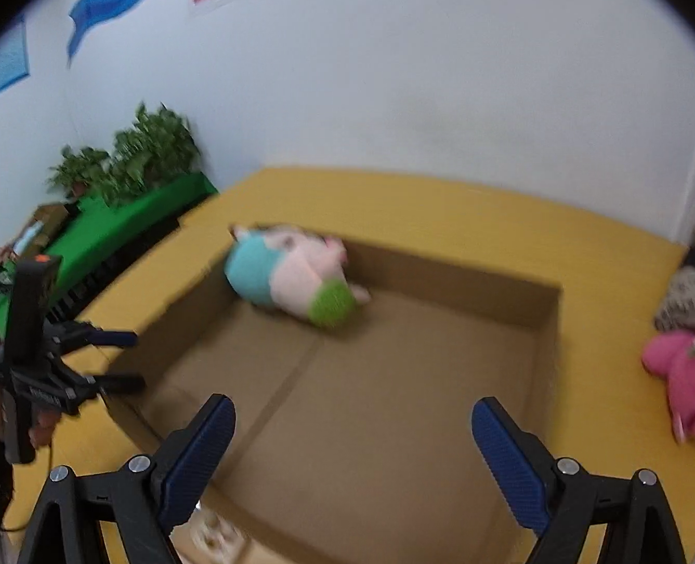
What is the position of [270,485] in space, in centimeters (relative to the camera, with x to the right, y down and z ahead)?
(-7.5, 19.2, 25.3)

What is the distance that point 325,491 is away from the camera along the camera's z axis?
246 millimetres

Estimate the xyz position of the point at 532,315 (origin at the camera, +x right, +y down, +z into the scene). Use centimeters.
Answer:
(22.7, 3.8, 34.6)

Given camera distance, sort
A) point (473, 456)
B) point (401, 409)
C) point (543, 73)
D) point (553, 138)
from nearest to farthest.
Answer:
point (473, 456) → point (401, 409) → point (543, 73) → point (553, 138)

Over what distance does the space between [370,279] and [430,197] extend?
1.192 ft

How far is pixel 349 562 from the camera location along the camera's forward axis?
0.627ft

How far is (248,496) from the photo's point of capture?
0.244 m

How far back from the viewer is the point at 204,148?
3.628 ft

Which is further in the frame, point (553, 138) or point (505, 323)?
point (553, 138)

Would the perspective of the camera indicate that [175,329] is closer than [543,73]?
Yes

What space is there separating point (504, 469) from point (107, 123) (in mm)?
2050

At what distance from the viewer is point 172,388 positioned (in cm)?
34.8

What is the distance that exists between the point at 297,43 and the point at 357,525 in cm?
102.8

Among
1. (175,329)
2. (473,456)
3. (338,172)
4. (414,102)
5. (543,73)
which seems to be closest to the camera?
(473,456)

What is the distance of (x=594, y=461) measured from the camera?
21.9 centimetres

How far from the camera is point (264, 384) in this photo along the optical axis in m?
0.347

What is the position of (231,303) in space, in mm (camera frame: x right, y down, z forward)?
(-171, 29, 450)

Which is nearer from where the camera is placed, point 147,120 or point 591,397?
point 591,397

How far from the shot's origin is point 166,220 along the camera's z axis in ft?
3.583

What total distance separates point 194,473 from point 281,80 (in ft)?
3.292

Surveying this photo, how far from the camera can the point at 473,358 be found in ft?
1.126

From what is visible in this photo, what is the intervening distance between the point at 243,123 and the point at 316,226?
0.619m

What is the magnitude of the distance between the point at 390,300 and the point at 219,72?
99.0 centimetres
